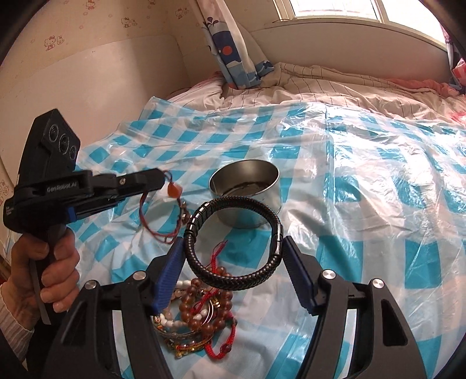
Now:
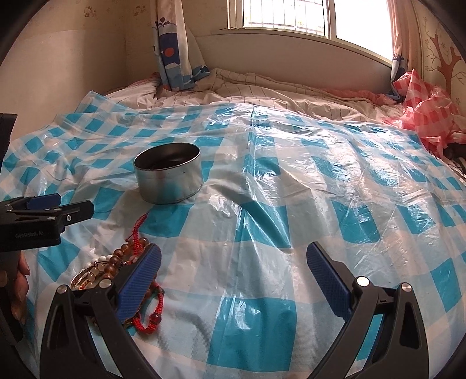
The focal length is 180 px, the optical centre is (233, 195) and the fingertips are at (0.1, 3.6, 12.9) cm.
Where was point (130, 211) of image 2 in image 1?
[208, 235]
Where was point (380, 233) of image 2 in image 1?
[442, 277]
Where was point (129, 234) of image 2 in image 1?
[207, 261]
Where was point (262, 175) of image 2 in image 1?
[342, 201]
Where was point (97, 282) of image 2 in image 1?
[172, 309]
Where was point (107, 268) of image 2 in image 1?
[185, 298]
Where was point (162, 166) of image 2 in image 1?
[241, 192]
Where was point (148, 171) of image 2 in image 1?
[226, 196]
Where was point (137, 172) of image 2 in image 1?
[214, 194]
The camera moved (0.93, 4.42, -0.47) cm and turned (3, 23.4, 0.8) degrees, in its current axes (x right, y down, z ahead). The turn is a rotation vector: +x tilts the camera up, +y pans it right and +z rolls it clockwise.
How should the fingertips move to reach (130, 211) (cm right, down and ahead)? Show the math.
Match in image 1: (208, 235)
Lens distortion: significant, but it mostly cancels in the depth
Corrected for the turn = (208, 235) rotated by (-3, -23.4, -0.8) degrees = (123, 253)
Shift in y = 253 - 211 = 42 px
Pixels from centre = 253 - 195 = 58 px
Depth = (focal length * move down - pixels from centre * move ahead) / shift = (180 * 4.42 - 58 * (-0.47)) / 42 = (795.6 - (-27.26)) / 42 = 822.86 / 42 = 19.6 cm
Right of the camera: about -12.7 cm
Down from the camera: about 1.9 cm
Offset = (right, down, depth) - fingertips = (-12.7, 1.9, 19.6) - (0.1, 3.6, 12.9) = (-12.8, -1.7, 6.7) cm
Between the fingers? no
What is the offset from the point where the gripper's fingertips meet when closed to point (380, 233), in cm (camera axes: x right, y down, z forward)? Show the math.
Match in image 1: (442, 277)
Lens distortion: too large to triangulate
Depth: about 14.1 cm
Right of the camera: about 15.6 cm
Down from the camera: about 4.0 cm
Offset = (right, down, depth) - fingertips = (15.6, 4.0, 14.1) - (0.1, 3.6, 12.9) = (15.5, 0.4, 1.2) cm
Between the fingers? no
